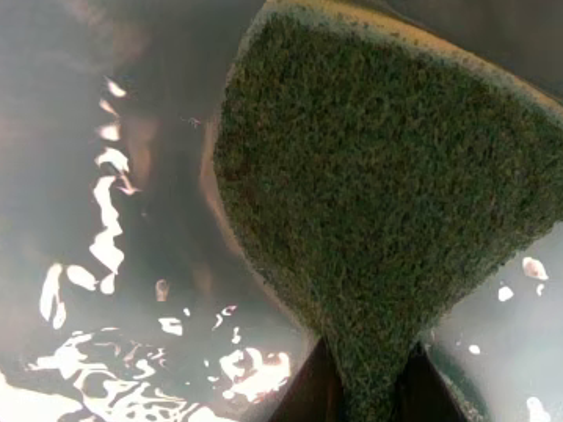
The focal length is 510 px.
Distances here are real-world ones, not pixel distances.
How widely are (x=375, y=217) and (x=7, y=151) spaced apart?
6.2 cm

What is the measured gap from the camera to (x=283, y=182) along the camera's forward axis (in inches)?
3.16

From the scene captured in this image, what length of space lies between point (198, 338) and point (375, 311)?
0.038 m

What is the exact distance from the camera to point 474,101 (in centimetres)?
7.1

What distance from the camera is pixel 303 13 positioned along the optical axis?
7.4 cm

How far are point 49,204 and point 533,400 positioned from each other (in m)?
0.102

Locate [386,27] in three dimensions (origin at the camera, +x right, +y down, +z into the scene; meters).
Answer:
(0.015, -0.027, 0.073)

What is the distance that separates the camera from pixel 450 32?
0.255 ft

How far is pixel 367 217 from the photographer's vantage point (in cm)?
7.6

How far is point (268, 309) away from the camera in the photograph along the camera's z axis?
0.097 meters

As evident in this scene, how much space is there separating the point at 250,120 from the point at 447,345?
5.8cm

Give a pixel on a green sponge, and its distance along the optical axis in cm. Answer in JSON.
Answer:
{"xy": [395, 168], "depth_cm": 7.4}

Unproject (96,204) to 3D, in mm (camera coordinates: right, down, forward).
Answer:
(-31, -1, 95)

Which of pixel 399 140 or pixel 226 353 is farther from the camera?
pixel 226 353

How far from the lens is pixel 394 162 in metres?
0.074

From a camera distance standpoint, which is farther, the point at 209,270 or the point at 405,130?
the point at 209,270

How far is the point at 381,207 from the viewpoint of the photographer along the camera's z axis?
0.075 meters
